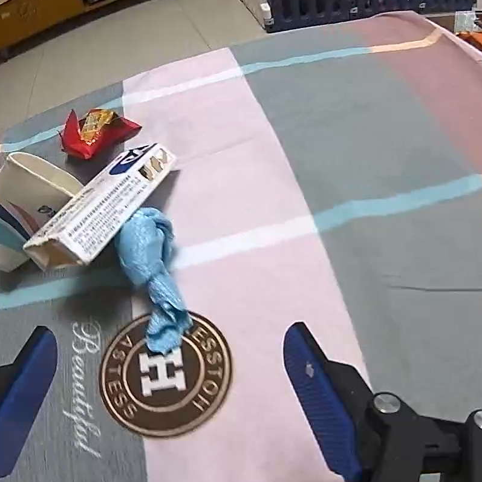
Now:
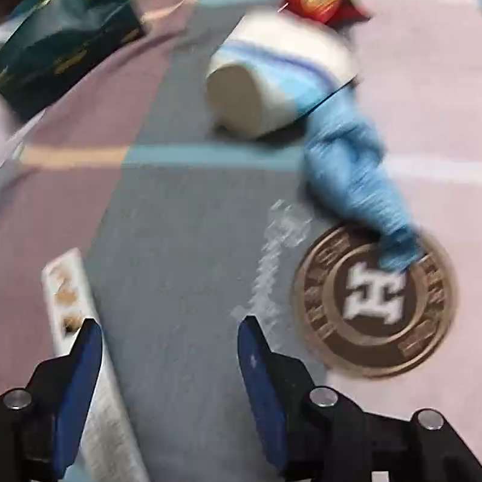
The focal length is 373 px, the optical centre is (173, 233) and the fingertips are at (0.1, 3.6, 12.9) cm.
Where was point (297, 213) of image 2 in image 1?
[91, 327]
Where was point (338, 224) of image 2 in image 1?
[125, 325]
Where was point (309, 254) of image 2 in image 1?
[106, 355]
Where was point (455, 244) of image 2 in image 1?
[226, 311]
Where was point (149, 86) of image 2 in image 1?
out of view
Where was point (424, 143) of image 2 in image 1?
[192, 232]
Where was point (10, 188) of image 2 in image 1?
out of view
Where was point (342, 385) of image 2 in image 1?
[155, 445]
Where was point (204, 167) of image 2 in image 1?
[21, 306]
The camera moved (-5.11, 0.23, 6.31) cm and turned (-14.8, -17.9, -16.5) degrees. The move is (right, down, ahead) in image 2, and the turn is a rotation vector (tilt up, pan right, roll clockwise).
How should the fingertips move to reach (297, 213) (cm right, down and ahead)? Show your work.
In image 1: (91, 327)
Lens distortion: too large to triangulate
Depth by eye ≈ 19.4 cm
Right of the camera ≈ 6.7 cm
Down from the camera ≈ -1.1 cm
From the fingertips = (right, down, depth) - fingertips = (6.7, -1.1, 19.4) - (0.1, 3.6, 12.9) = (6.6, -4.7, 6.5) cm
Would closing now pinch that exact spot? no
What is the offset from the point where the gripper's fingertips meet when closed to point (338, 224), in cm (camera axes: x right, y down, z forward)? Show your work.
In image 1: (125, 325)
Lens distortion: too large to triangulate
Depth by eye ≈ 18.2 cm
Right of the camera ≈ 8.7 cm
Down from the camera ≈ -0.5 cm
From the fingertips = (right, down, depth) - fingertips = (8.7, -0.5, 18.2) - (0.1, 3.6, 12.9) = (8.6, -4.1, 5.3) cm
Would closing now pinch that exact spot? no
